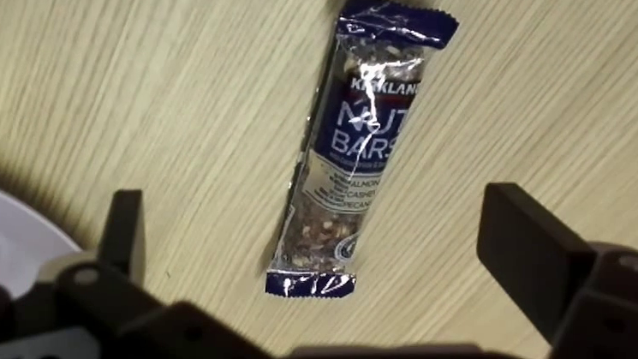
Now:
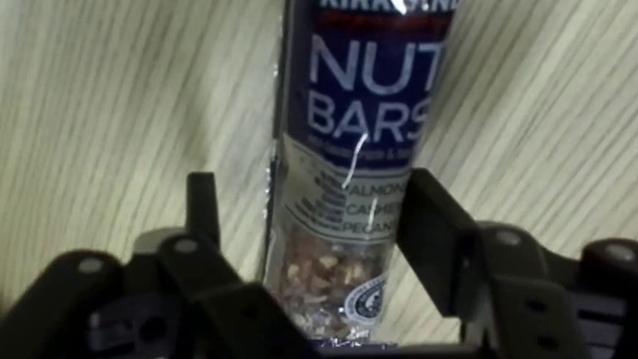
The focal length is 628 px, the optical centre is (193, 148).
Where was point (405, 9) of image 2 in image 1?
[392, 92]
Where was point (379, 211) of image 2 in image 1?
[364, 195]
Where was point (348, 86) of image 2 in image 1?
[358, 129]
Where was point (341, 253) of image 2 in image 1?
[336, 219]
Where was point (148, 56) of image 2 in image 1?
[237, 101]
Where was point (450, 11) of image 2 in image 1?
[413, 94]
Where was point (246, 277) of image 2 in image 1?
[268, 233]
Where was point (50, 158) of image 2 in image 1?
[162, 158]
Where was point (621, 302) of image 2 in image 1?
on the gripper
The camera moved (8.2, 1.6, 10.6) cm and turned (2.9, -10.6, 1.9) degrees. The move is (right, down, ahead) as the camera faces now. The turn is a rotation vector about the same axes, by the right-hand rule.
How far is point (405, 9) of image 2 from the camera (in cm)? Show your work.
Match in image 1: (392, 92)
Lens distortion: small
Without the rotation = (392, 92) rotated by (-2.9, 10.6, -1.9) degrees = (527, 112)
Disparity in x = 527 − 405 = 122 px
Pixels from centre = 527 − 193 = 334 px
Depth = (focal length × move right − pixels from centre × move ahead) / disparity = (628 × 8.2 − 334 × 10.6) / 122 = (5149.6 − 3540.4) / 122 = 1609.2 / 122 = 13.2 cm
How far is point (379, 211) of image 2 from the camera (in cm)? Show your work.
Match in image 1: (364, 195)
Lens distortion: small
Without the rotation = (364, 195) rotated by (-2.9, 10.6, -1.9) degrees = (500, 224)
Disparity in x = 500 − 379 = 121 px
Pixels from centre = 500 − 193 = 307 px
Depth = (focal length × move right − pixels from centre × move ahead) / disparity = (628 × 8.2 − 307 × 10.6) / 121 = (5149.6 − 3254.2) / 121 = 1895.4 / 121 = 15.7 cm
